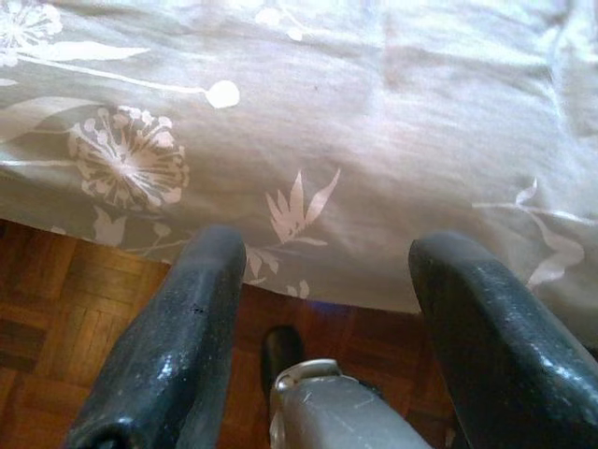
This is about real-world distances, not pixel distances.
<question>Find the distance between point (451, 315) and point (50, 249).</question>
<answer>0.741 metres</answer>
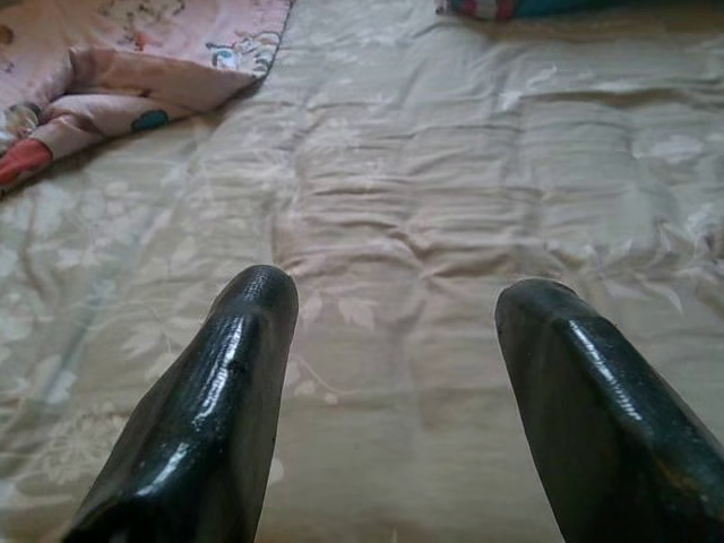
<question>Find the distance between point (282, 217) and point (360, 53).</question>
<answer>0.323 metres</answer>
